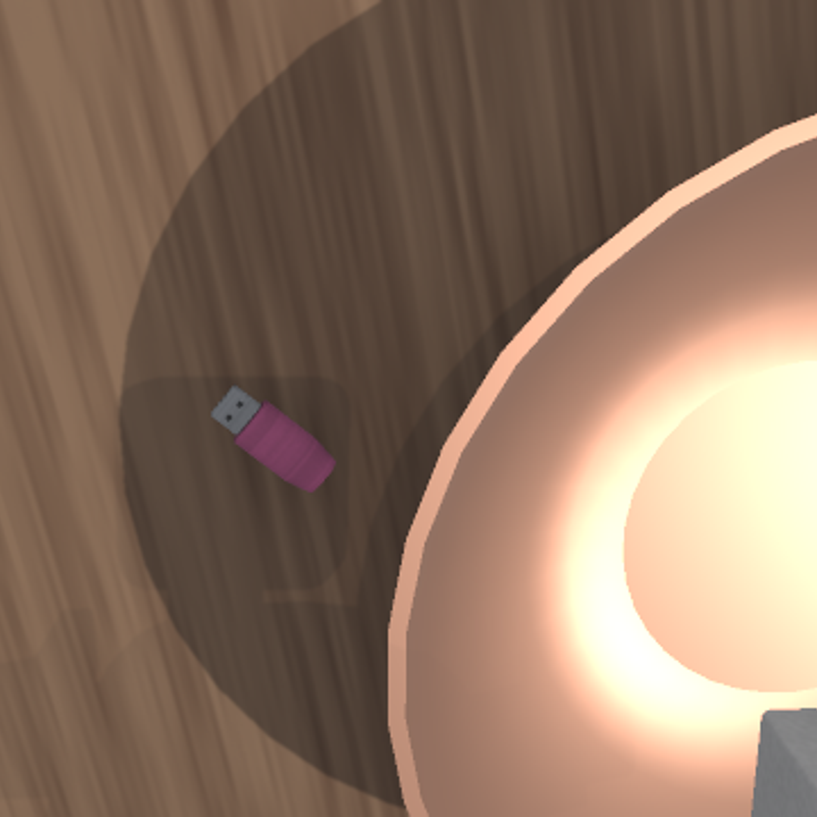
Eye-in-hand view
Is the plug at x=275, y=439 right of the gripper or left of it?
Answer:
Left.
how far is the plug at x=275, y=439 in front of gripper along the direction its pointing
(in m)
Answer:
0.106 meters.
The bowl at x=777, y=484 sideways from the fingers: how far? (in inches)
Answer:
Right 3.6 inches.
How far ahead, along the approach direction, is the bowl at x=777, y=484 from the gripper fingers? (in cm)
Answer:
11.3 centimeters.
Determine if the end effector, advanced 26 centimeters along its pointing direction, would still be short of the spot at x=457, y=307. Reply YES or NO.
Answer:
NO.
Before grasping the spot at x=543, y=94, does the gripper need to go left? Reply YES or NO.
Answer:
NO.
